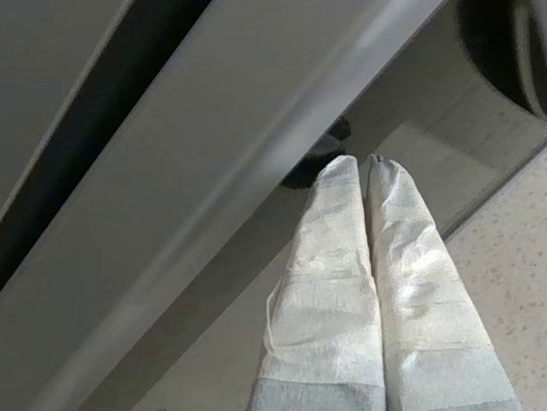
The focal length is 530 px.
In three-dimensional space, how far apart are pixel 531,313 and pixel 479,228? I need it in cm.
Roughly 5.7cm
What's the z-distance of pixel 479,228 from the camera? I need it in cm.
Roughly 31.0cm
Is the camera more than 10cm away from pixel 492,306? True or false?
True
